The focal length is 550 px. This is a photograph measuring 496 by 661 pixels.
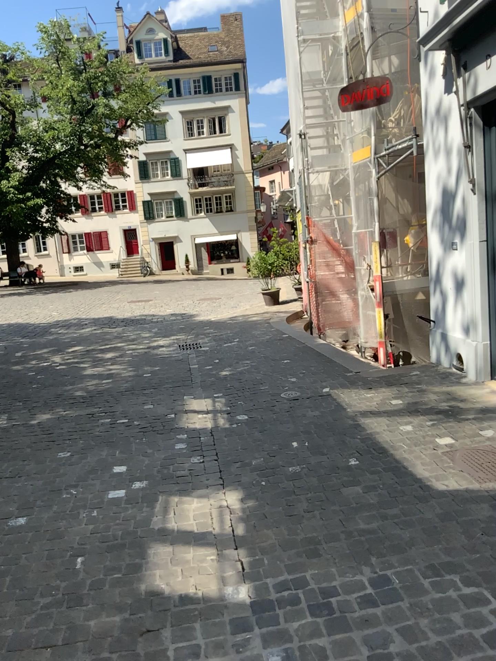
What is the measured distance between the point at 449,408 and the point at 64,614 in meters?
3.26

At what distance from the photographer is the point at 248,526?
2.91 metres

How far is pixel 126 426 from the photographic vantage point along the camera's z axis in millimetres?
4719

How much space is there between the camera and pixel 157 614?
2.25 m

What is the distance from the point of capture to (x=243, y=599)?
7.60ft

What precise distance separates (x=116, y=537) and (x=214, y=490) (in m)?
0.69

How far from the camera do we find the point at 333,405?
482 cm

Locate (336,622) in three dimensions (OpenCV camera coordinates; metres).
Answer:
(0.33, 1.12, 2.11)

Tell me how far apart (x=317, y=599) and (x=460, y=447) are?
5.90ft

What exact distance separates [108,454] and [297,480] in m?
1.50

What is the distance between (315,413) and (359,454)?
98 centimetres

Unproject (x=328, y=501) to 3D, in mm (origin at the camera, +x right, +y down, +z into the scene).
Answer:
(444, 968, 3096)

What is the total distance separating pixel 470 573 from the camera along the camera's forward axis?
7.56 ft

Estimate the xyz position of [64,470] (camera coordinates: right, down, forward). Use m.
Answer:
(-1.29, 0.99, 3.86)

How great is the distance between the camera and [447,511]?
2820 millimetres

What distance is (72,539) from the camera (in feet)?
9.53

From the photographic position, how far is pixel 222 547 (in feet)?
8.97
